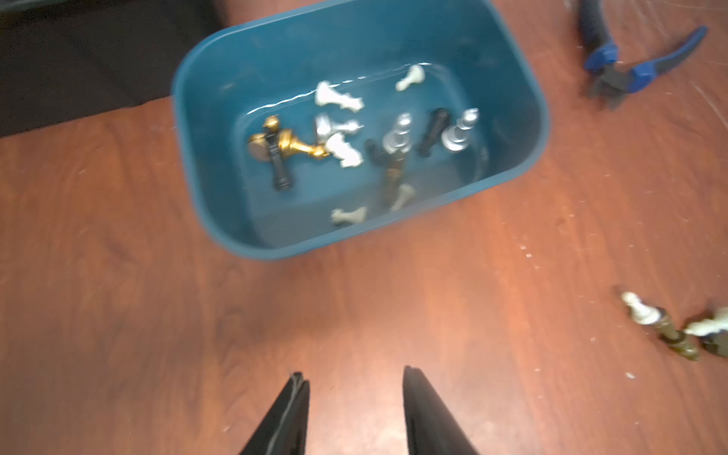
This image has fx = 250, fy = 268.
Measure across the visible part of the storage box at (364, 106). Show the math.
Actual span: about 24.5 cm
Opposite edges: (184, 167), (521, 55)
Span in pixels = sqrt((521 - 184)^2 + (167 - 55)^2) = 355 px
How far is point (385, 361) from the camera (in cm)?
20.7
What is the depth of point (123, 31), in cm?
17.7
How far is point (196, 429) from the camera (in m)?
0.191
